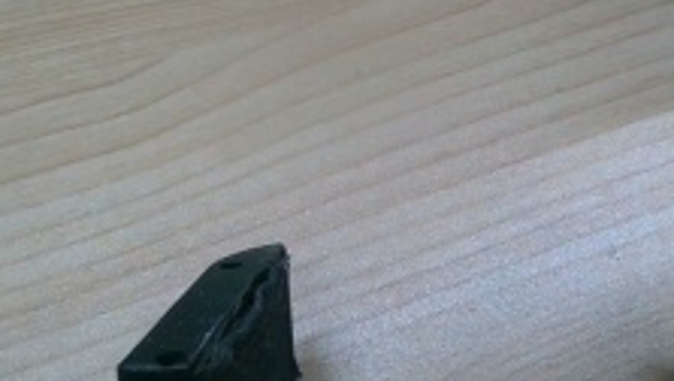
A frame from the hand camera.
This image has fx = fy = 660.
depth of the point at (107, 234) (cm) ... 12.6
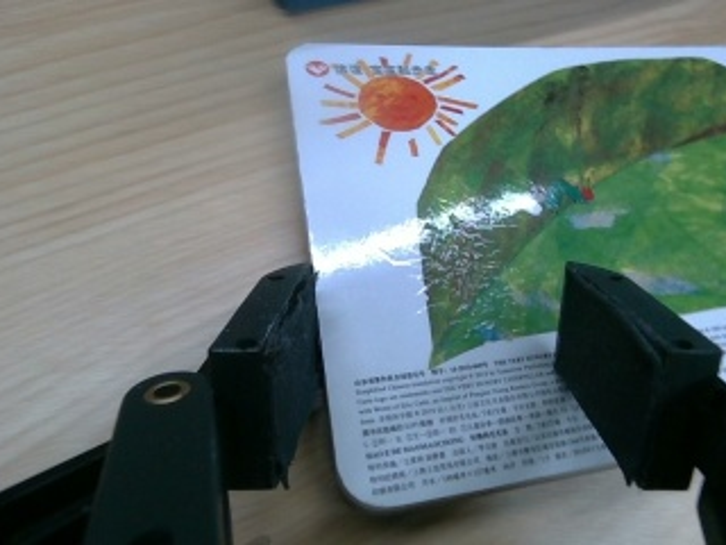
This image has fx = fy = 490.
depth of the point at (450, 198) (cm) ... 12.2
